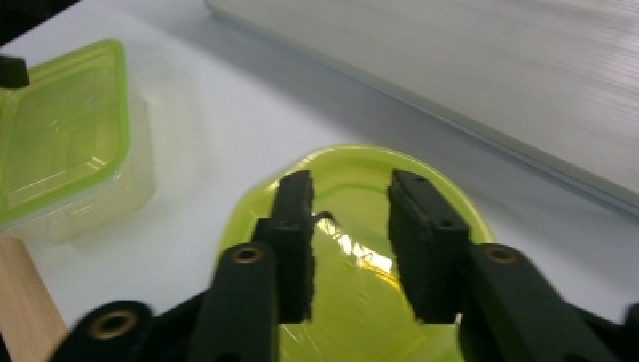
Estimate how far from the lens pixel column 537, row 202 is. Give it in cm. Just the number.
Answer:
19.1
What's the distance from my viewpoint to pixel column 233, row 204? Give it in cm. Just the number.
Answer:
23.0
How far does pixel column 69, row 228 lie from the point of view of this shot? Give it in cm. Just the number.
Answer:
24.4
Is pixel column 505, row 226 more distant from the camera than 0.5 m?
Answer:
no
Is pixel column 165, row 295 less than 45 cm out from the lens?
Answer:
yes
